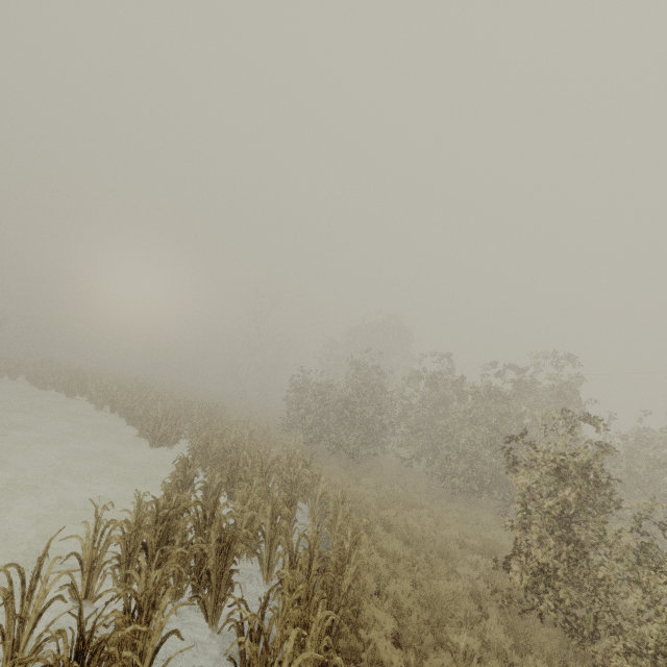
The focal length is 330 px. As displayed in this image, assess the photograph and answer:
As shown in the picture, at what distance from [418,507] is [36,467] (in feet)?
46.6

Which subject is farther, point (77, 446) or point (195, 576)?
point (77, 446)

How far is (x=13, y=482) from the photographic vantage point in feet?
34.1

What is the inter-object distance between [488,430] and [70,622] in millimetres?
14153

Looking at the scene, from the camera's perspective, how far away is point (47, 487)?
1050 cm

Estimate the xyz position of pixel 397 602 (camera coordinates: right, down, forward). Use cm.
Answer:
(127, 534, 661)

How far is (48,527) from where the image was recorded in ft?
27.3

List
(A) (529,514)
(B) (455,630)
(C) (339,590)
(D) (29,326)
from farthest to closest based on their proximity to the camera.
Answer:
(D) (29,326) > (A) (529,514) > (B) (455,630) > (C) (339,590)

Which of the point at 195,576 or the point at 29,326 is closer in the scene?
the point at 195,576

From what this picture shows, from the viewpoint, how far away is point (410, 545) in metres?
9.45

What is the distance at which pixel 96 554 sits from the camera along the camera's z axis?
18.5 ft

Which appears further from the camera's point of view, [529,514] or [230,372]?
[230,372]

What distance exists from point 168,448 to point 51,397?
15.2 m

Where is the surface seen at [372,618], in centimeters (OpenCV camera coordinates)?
(66, 479, 561)

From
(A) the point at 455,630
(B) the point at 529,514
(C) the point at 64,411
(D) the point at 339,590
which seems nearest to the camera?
(D) the point at 339,590

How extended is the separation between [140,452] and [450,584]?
1402cm

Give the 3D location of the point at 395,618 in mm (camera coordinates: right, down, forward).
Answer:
(1173, 5392, 6309)
